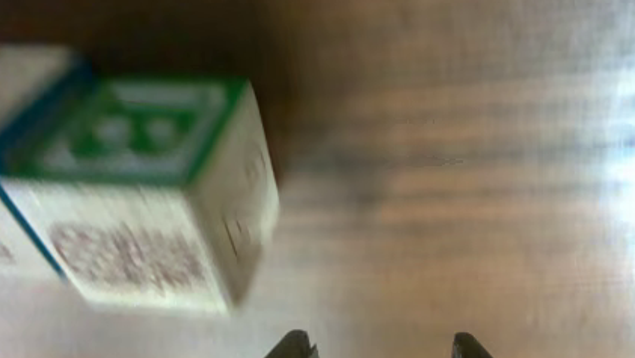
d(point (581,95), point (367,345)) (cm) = 9.4
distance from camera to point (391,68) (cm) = 8.3
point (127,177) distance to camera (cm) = 7.3
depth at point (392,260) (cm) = 11.5
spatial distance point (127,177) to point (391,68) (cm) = 4.5
